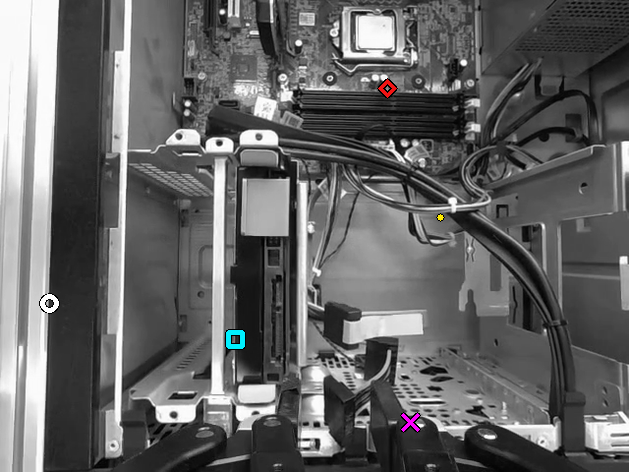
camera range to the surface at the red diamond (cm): 32.7
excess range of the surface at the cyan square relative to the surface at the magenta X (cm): 6.6
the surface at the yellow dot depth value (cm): 33.6
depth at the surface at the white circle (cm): 15.4
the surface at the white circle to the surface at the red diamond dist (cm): 28.6
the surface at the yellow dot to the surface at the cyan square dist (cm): 22.5
